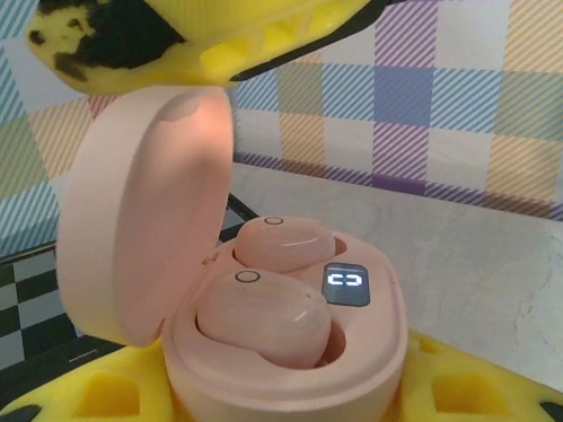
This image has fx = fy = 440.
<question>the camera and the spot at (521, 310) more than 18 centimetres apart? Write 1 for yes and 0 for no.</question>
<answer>1</answer>
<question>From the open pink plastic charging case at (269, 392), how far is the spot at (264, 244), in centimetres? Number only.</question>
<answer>3.5</answer>
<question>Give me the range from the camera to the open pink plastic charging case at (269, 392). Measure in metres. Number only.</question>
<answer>0.057</answer>
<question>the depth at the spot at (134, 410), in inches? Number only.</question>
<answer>2.7</answer>
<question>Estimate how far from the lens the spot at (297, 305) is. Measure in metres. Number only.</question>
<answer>0.067</answer>
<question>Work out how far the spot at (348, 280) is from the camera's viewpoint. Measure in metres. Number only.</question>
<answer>0.082</answer>
